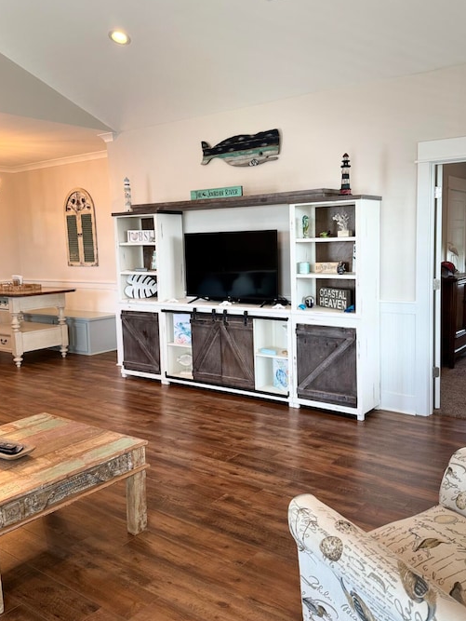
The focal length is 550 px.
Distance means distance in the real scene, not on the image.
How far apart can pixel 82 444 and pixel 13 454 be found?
327 mm

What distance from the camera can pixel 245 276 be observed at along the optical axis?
17.0 feet

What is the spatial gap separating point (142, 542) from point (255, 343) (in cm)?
247

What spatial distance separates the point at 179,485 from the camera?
11.1ft

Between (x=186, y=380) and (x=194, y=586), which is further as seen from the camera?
(x=186, y=380)

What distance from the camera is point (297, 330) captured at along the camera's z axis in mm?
4661

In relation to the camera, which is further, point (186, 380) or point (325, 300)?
point (186, 380)

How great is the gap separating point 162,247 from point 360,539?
4.32 meters

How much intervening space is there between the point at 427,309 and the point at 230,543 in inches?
98.7

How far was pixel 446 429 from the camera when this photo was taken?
13.6ft

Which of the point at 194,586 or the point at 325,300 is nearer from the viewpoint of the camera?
the point at 194,586

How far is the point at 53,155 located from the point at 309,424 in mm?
5681

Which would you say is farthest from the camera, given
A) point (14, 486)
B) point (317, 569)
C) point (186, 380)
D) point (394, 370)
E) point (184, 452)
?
point (186, 380)

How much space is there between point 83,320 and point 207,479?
4397 mm

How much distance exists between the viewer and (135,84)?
17.3 ft

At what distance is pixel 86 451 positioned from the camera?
2.69 m

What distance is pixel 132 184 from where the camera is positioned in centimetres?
618

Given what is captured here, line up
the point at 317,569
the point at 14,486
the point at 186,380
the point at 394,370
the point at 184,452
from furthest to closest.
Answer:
the point at 186,380 > the point at 394,370 > the point at 184,452 > the point at 14,486 > the point at 317,569

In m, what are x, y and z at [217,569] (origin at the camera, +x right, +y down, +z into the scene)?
(-0.07, 1.18, 2.54)

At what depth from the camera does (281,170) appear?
5.01 metres

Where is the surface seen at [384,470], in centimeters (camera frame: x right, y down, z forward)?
(96, 101, 346)

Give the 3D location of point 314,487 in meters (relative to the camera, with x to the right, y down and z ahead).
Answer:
(0.49, 1.05, 3.27)

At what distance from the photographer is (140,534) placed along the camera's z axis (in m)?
2.85
